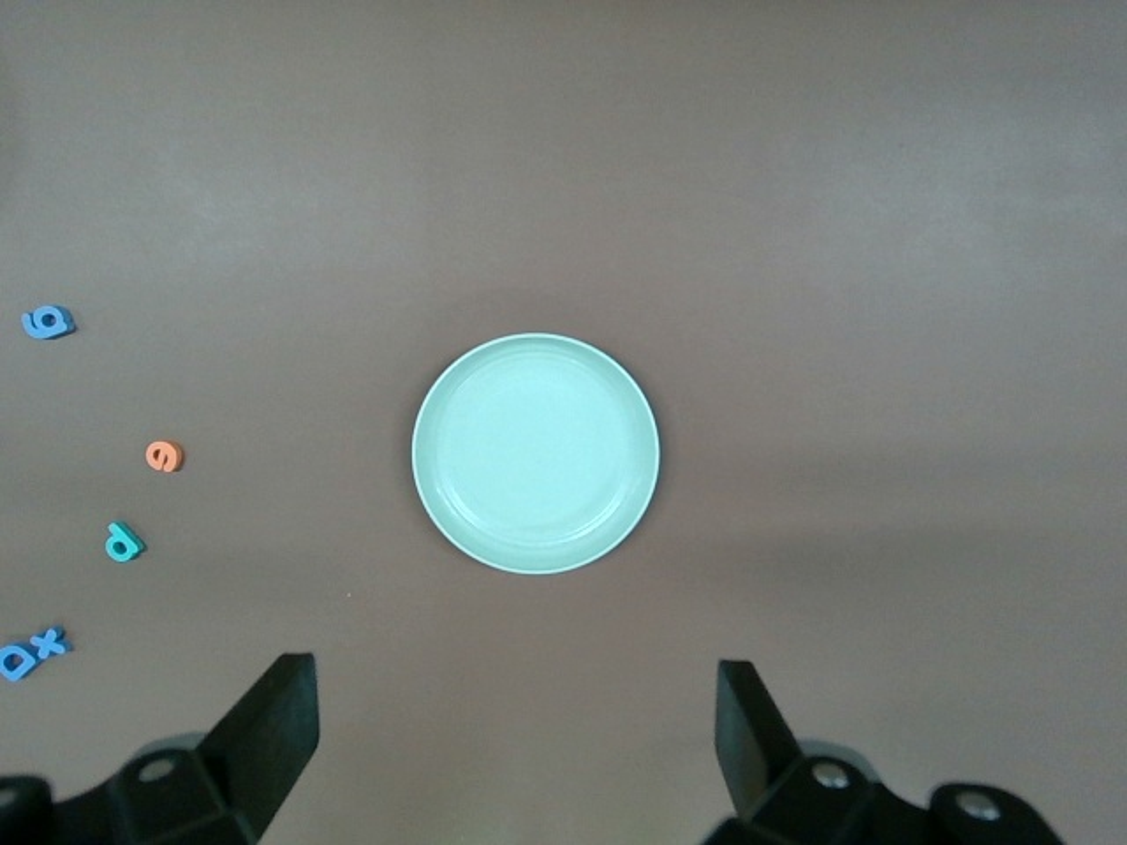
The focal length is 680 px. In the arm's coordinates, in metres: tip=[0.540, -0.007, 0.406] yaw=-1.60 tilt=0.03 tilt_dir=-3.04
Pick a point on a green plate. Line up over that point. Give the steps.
Green plate: at (534, 448)
Where the gripper would land: (548, 426)
Gap right in the picture ≈ -0.011 m
Gap up in the picture ≈ -0.018 m
Picture right, in the arm's axes = (cos(yaw), sin(yaw)) = (cos(-1.60), sin(-1.60)) = (-0.029, -1.000)
Picture up, in the arm's axes = (-sin(yaw), cos(yaw)) = (1.000, -0.029)
Move = gap right × picture right + gap up × picture up = -0.011 × (-0.029, -1.000) + (-0.018) × (1.000, -0.029) = (-0.018, 0.012) m
Goal = tip + move = (0.540, -0.007) + (-0.018, 0.012) = (0.522, 0.005) m
Distance to move = √((-0.018)² + 0.012²) = 0.022 m
Lined up before moving (within 0.02 m)? 0.022 ≥ 0.02, so no
